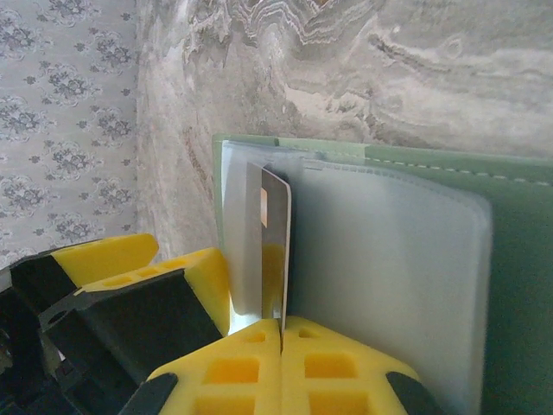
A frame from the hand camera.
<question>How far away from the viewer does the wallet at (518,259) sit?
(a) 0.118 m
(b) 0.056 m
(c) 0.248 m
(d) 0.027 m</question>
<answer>b</answer>
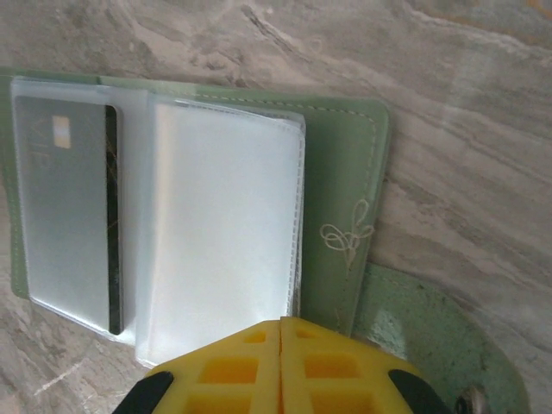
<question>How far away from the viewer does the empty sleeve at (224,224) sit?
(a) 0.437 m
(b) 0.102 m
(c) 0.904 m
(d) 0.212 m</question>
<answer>b</answer>
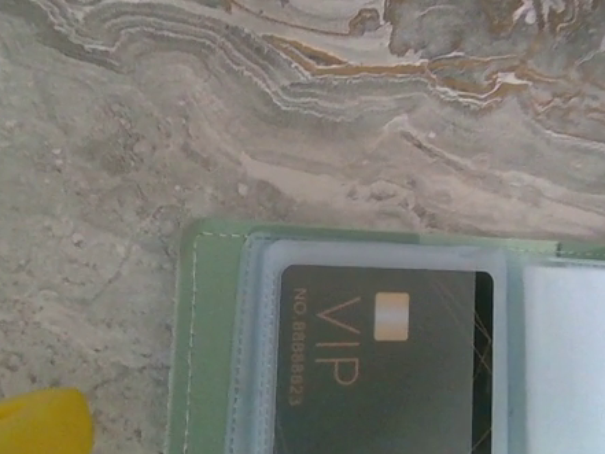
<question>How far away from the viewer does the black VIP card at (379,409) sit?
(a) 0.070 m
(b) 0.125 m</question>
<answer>b</answer>
